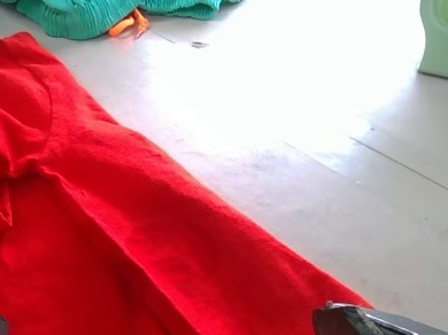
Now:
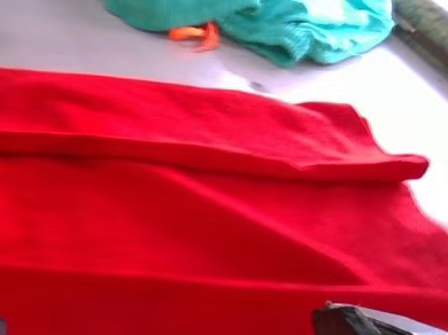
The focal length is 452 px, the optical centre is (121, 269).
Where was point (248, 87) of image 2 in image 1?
[193, 48]
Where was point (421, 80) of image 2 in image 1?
out of view
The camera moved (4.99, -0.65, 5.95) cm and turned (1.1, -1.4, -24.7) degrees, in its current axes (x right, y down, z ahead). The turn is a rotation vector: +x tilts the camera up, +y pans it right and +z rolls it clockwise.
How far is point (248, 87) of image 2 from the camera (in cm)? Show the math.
In image 1: (193, 48)
Lens distortion: small
Without the rotation = (193, 48) rotated by (-1.1, 1.4, 24.7) degrees = (287, 109)
Disparity in x = 287 − 248 = 39 px
Pixels from centre = 287 − 121 = 166 px
Depth = (focal length × move right − pixels from centre × move ahead) ÷ disparity = (452 × 4.99 − 166 × 5.95) ÷ 39 = (2255.48 − 987.7) ÷ 39 = 1267.78 ÷ 39 = 32.5 cm
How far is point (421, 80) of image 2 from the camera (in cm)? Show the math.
In image 1: out of view, so can't triangulate
Depth by eye ≈ 40.4 cm
